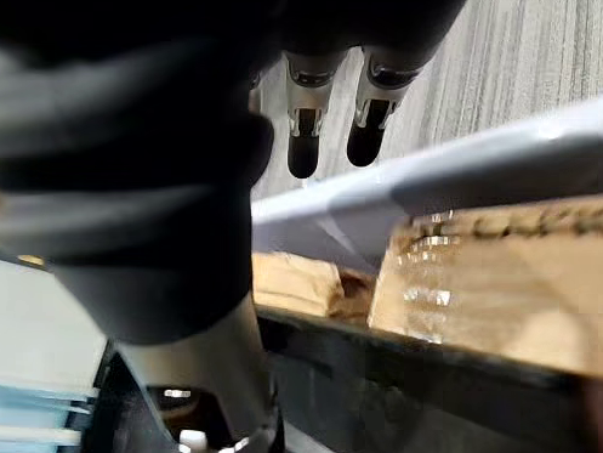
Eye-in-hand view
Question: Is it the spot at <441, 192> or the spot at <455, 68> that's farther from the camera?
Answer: spot at <455, 68>

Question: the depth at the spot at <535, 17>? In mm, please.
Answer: 685

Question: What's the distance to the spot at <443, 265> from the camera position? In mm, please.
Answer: 86

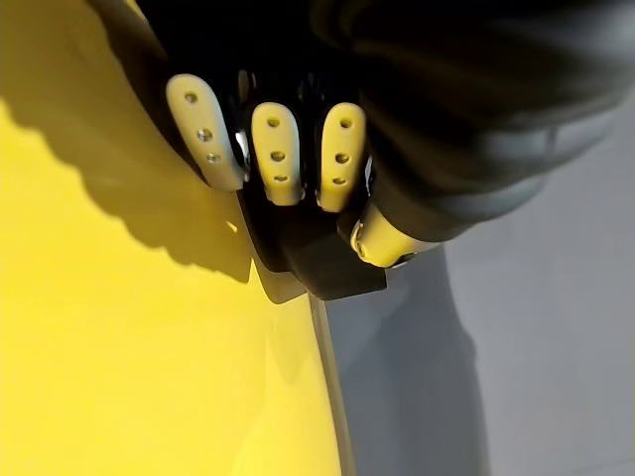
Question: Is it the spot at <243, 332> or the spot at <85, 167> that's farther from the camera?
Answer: spot at <243, 332>

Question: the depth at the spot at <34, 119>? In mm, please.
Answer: 65

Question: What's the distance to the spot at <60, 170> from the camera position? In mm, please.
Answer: 69

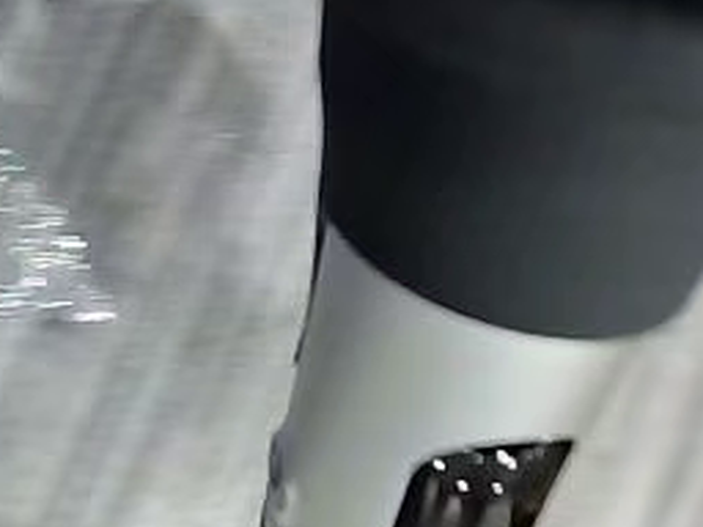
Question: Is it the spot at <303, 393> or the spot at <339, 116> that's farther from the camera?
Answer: spot at <303, 393>

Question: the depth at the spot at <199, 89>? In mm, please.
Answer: 612

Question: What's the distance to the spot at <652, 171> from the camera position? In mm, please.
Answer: 74

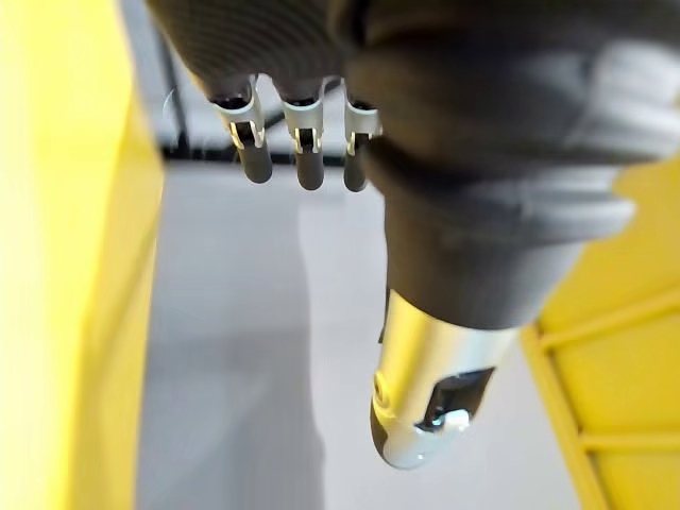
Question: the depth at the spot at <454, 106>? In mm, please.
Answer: 52

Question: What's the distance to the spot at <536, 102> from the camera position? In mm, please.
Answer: 48

